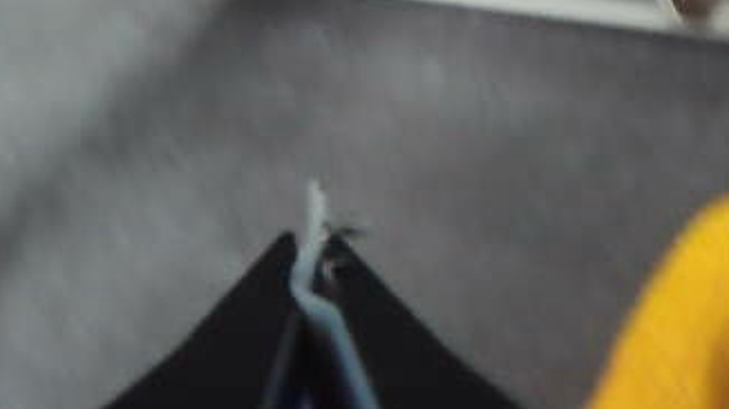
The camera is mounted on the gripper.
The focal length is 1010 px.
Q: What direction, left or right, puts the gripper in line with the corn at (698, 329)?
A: Right
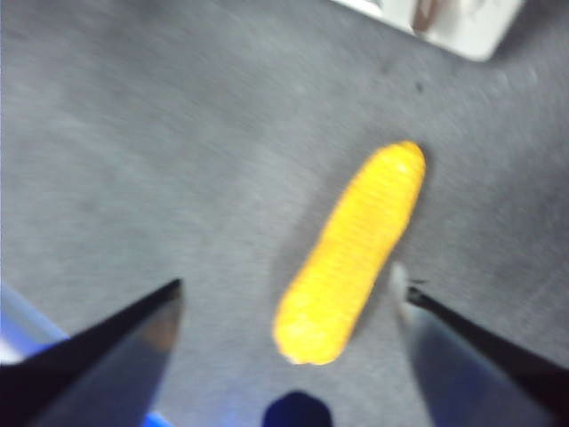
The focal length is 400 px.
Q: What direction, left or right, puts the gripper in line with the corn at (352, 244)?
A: Right
